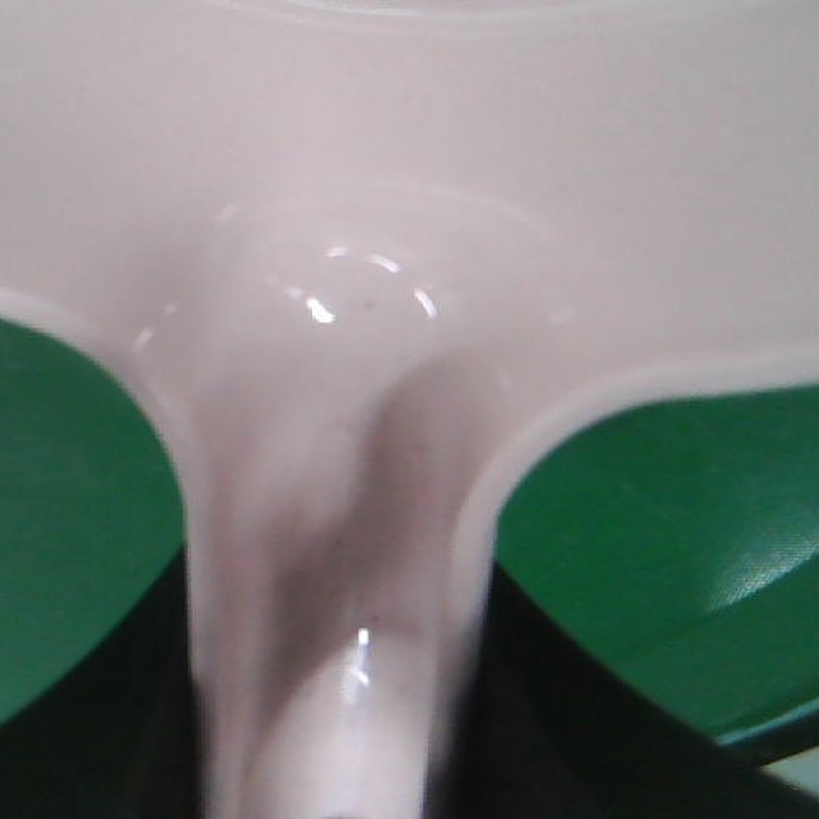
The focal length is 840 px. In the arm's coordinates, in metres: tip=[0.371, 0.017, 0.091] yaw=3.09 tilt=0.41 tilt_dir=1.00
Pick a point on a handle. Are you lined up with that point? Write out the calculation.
Handle: at (333, 681)
Going straight down, the gripper lands at: (326, 580)
Error right in the picture ≈ 0.004 m
Error up in the picture ≈ 0.012 m, ignoring height (the point only appears below the landing spot because of the viewpoint)
Picture right, in the arm's axes = (cos(yaw), sin(yaw)) = (cos(3.09), sin(3.09)) = (-0.999, 0.052)
Picture up, in the arm's axes = (-sin(yaw), cos(yaw)) = (-0.052, -0.999)
Move = error right * picture right + error up * picture up = 0.004 * (-0.999, 0.052) + 0.012 * (-0.052, -0.999) = (-0.005, -0.012) m
Target = tip + move = (0.371, 0.017) + (-0.005, -0.012) = (0.366, 0.005) m
Distance to move = sqrt((-0.005)^2 + (-0.012)^2) = 0.013 m
Lined up (within 0.02 m)? 0.013 < 0.02, so yes
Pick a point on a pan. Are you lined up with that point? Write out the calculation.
Pan: at (352, 205)
Going straight down, the gripper lands at: (326, 580)
Error right in the picture ≈ -0.004 m
Error up in the picture ≈ 0.042 m
Picture right, in the arm's axes = (cos(yaw), sin(yaw)) = (cos(3.09), sin(3.09)) = (-0.999, 0.052)
Picture up, in the arm's axes = (-sin(yaw), cos(yaw)) = (-0.052, -0.999)
Move = error right * picture right + error up * picture up = -0.004 * (-0.999, 0.052) + 0.042 * (-0.052, -0.999) = (0.002, -0.042) m
Target = tip + move = (0.371, 0.017) + (0.002, -0.042) = (0.373, -0.025) m
Distance to move = sqrt(0.002^2 + (-0.042)^2) = 0.042 m
Lined up (within 0.02 m)? 0.042 >= 0.02, so no
